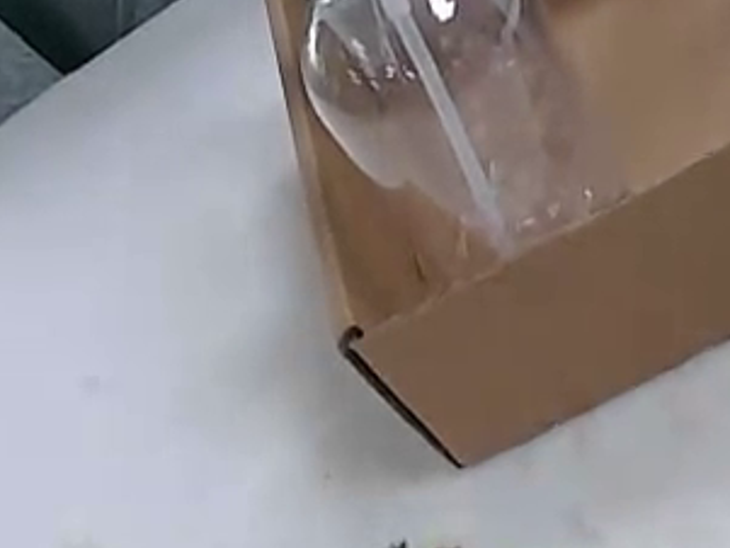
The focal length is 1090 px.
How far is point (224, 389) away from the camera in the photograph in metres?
0.310

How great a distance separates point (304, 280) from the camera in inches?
12.80

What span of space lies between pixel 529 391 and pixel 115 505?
0.124m

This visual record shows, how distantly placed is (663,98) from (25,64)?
31.0 cm

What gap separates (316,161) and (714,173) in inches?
3.84

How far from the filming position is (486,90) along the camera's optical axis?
8.19 inches

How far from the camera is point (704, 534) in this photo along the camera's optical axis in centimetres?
20.9

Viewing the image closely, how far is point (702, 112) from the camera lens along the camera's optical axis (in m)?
0.289

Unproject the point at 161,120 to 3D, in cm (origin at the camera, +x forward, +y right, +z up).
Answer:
(43.7, -7.7, 5.8)

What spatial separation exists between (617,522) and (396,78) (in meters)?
0.100

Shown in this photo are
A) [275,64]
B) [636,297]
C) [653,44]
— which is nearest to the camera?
[636,297]

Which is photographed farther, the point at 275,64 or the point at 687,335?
the point at 275,64

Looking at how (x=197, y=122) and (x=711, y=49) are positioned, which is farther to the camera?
(x=197, y=122)

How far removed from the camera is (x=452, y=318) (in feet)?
0.740

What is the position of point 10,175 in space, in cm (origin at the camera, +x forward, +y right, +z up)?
(47.1, -14.3, 3.9)

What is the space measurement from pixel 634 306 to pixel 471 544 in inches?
2.49

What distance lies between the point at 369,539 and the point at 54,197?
0.241 m

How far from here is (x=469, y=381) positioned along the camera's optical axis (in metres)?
0.239

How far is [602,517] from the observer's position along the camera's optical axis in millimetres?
225

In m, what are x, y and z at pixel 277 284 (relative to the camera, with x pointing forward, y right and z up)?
(0.331, -0.026, -0.003)

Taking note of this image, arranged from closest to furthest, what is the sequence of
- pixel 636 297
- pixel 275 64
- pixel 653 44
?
pixel 636 297 → pixel 653 44 → pixel 275 64

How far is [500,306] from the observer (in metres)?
0.226

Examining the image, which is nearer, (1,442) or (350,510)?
(350,510)
